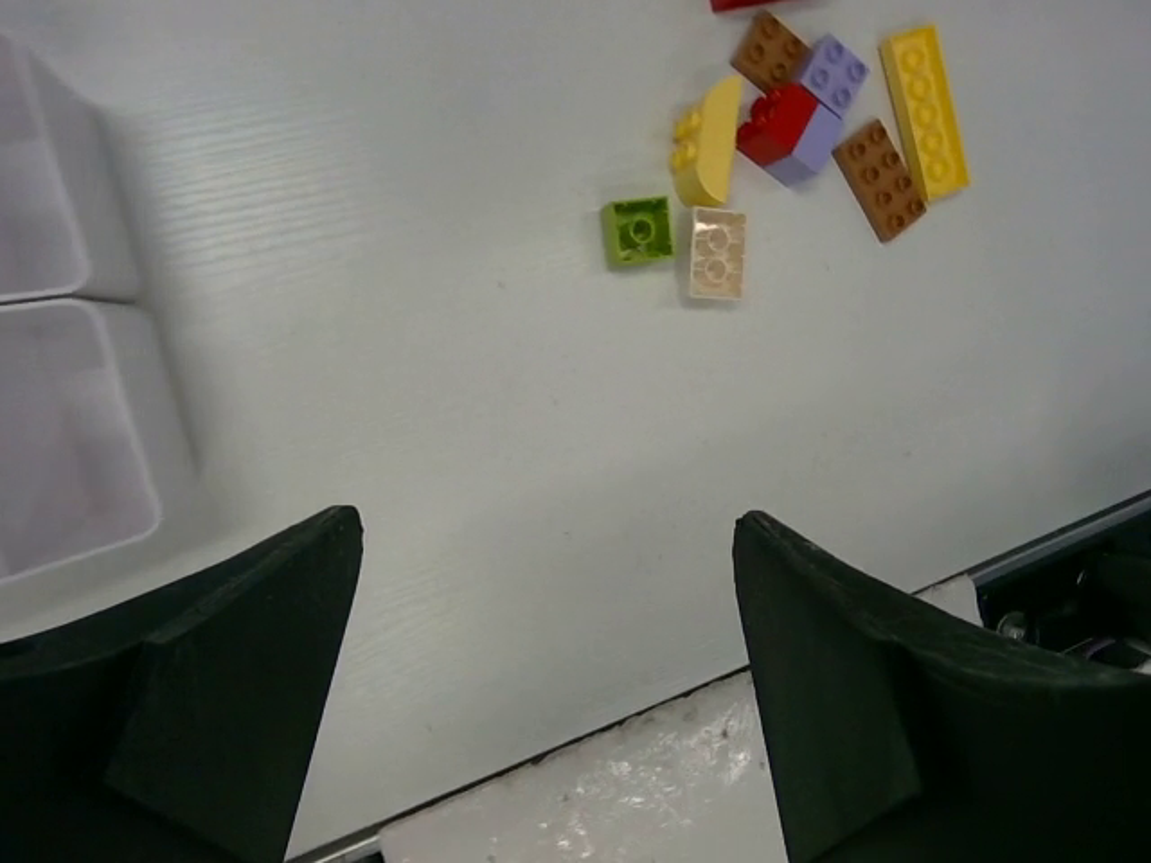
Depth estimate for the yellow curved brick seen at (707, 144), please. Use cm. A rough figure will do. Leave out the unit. 35
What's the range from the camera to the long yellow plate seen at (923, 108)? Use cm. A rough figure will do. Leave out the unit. 41
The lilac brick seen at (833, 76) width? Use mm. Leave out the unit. 34
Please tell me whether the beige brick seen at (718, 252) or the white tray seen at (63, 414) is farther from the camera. beige brick
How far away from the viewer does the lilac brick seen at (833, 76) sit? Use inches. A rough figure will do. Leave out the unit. 15
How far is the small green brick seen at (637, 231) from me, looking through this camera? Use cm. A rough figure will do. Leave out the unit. 37
